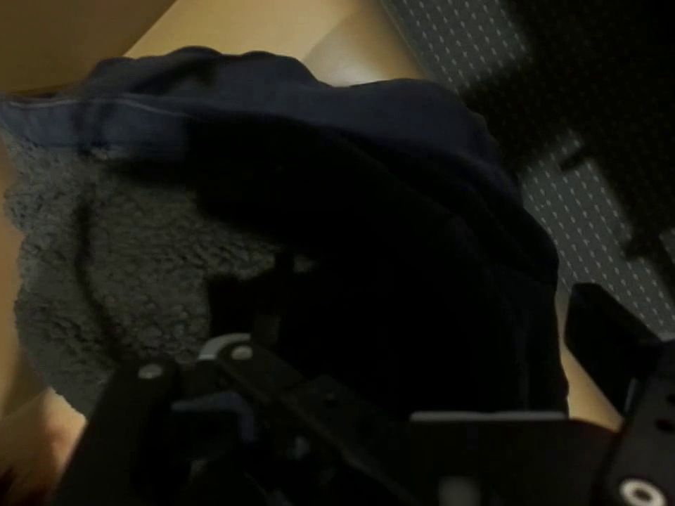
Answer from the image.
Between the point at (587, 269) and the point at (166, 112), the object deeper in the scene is the point at (587, 269).
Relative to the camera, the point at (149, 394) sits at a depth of ten centimetres.
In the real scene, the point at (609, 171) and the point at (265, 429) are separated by one hundred thirteen centimetres, point to point.
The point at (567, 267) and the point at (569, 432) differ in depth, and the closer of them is the point at (569, 432).
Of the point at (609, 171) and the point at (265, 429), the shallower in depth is the point at (265, 429).
